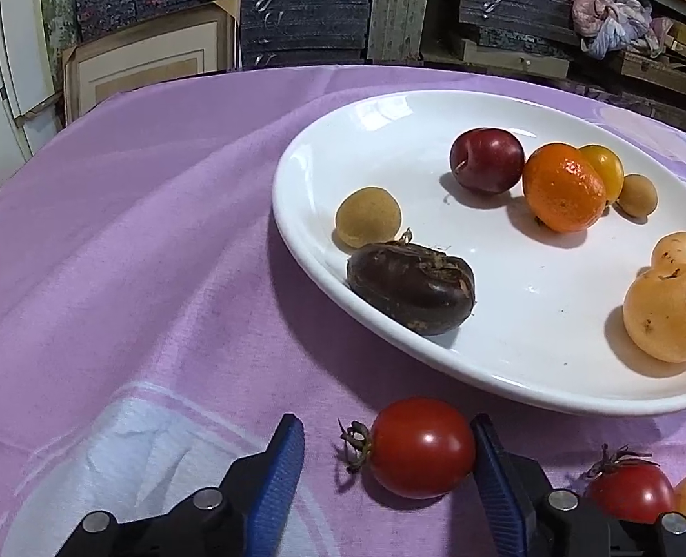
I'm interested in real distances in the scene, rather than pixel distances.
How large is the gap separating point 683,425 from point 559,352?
0.069m

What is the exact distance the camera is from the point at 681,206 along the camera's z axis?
0.186 m

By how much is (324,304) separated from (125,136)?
31.8 cm

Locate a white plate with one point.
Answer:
(321, 243)

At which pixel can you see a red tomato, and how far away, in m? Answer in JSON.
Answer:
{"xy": [421, 448], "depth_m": 0.095}

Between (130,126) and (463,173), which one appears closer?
(463,173)

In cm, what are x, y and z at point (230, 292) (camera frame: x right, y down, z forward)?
(-4.7, 0.5, 16.1)

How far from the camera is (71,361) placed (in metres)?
0.150

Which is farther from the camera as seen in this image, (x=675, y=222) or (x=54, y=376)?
(x=675, y=222)

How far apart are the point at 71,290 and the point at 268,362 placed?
0.123 m

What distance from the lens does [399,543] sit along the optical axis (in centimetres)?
9.8

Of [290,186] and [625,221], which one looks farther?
[625,221]

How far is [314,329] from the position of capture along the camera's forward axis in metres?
0.157

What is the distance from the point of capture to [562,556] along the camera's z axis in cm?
5.1

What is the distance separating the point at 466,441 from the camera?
0.321ft

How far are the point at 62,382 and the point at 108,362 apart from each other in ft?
0.088

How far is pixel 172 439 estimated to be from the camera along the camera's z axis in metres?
0.119

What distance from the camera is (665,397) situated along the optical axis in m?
0.088

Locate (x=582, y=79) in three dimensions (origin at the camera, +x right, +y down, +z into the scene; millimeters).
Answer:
(756, -687, 1018)

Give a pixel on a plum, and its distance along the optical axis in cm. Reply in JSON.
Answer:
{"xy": [485, 157], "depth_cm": 18.7}
